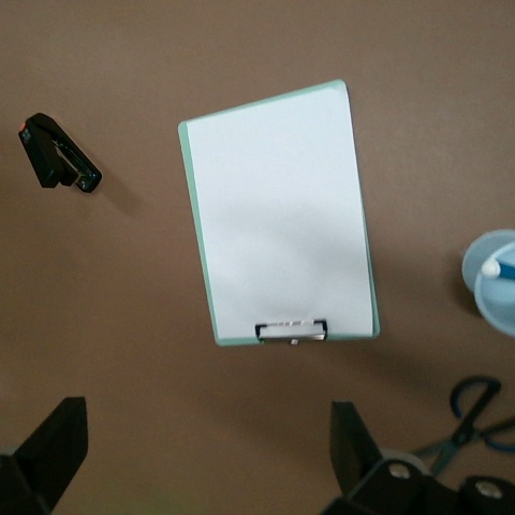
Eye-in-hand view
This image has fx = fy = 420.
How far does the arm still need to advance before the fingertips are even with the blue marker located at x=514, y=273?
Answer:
The blue marker located at x=514, y=273: 27.0 cm.
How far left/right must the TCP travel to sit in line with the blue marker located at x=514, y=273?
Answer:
30.2 cm to the right.
